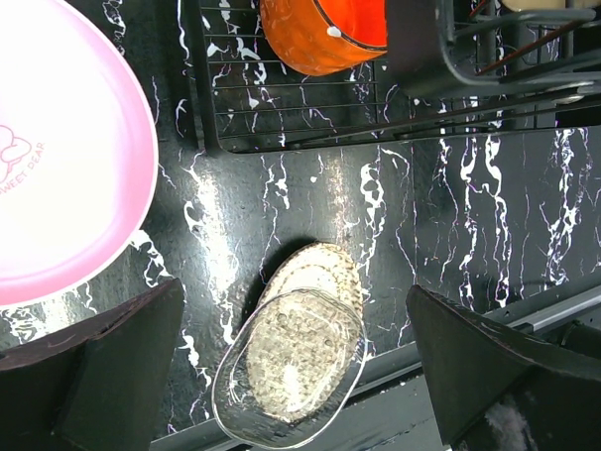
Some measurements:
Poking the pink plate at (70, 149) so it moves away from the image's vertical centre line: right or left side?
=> right
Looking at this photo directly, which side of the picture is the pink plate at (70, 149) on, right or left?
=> left
